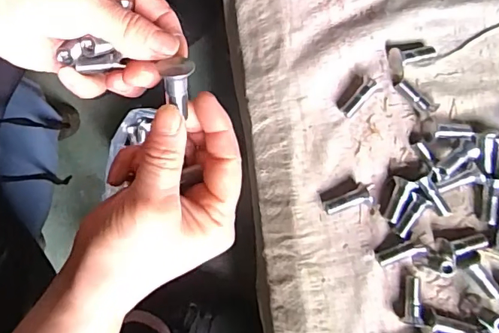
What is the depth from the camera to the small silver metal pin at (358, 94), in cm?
37.9
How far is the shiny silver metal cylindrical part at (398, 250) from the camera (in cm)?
36.2
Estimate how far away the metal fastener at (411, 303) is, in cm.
35.9
